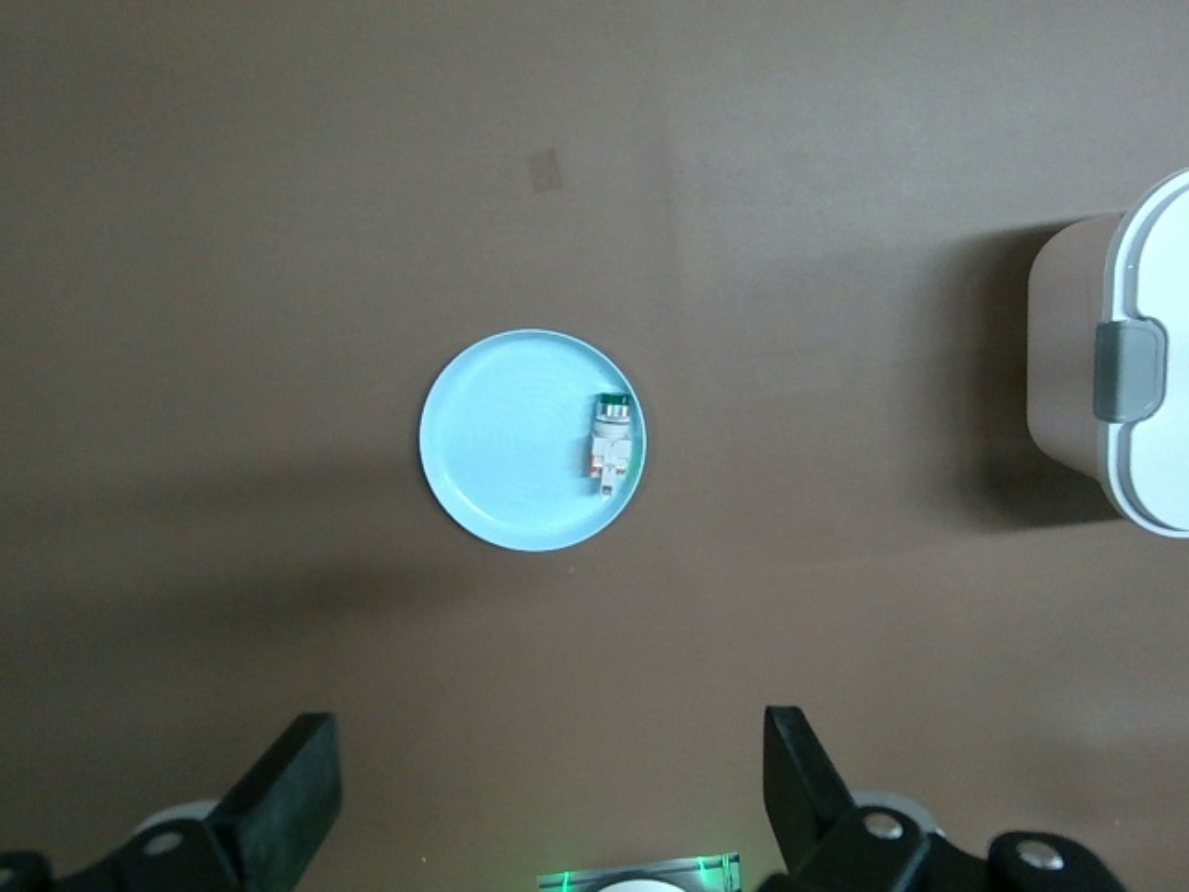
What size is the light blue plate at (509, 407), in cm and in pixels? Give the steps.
Actual size ≈ 18.4 cm
Opposite edges: (420, 440), (645, 440)
Size in the image = 645 - 420 = 225 px
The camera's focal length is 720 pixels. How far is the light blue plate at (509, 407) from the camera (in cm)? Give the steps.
Distance from the camera = focal length × actual size / size in the image = 720 × 18.4 / 225 = 58.9 cm
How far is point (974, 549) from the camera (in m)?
0.627
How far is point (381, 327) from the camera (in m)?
0.578
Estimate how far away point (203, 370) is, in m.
0.582
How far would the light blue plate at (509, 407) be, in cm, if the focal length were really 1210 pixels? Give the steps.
Distance from the camera = focal length × actual size / size in the image = 1210 × 18.4 / 225 = 99.0 cm
